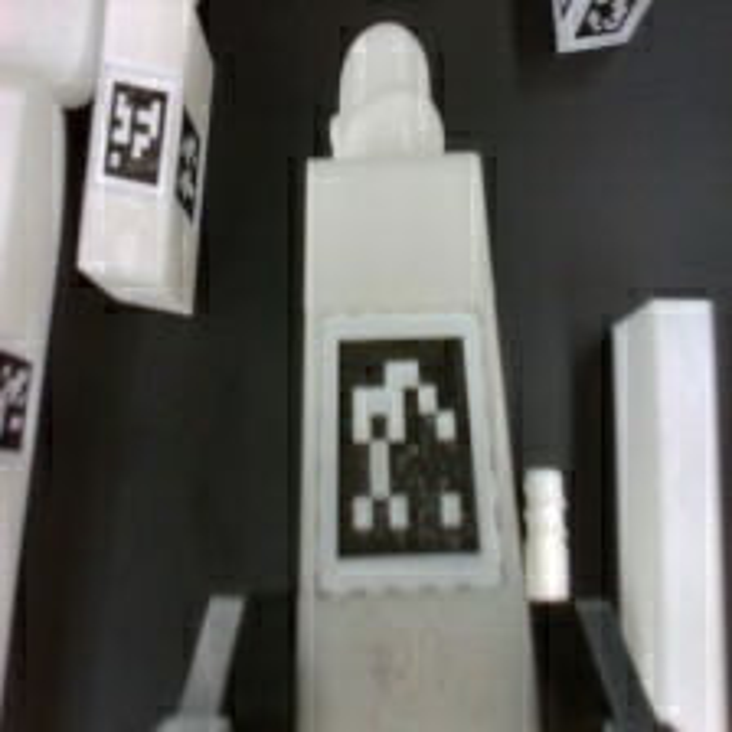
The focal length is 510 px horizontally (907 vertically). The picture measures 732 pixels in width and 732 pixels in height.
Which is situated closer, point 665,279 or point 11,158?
point 11,158

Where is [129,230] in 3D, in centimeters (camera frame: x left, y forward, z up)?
(8.2, 17.4, 2.5)

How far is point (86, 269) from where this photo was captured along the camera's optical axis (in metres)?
0.17

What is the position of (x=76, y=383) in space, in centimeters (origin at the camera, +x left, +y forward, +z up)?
(11.3, 20.0, -0.5)

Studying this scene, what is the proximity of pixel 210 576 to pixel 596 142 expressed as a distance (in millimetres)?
183

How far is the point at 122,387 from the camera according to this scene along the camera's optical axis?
0.657 ft

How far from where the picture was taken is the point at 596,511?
20.1 cm

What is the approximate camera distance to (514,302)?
20.8cm

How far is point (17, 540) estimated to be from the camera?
7.35 inches

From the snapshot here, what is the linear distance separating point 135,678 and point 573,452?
17.2cm

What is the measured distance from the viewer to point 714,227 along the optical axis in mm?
212

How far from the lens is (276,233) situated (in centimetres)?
20.7

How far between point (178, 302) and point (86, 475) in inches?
2.06

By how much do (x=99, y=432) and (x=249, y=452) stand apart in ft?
0.19

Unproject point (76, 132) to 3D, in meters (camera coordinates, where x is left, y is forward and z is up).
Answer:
(0.118, 0.208, 0.052)

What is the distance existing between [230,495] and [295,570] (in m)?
0.03

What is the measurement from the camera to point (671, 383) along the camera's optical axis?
174 millimetres

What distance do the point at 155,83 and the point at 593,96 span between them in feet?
0.56

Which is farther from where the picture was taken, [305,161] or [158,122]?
[305,161]

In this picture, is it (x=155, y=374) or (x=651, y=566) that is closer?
(x=651, y=566)

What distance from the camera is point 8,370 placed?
182 millimetres
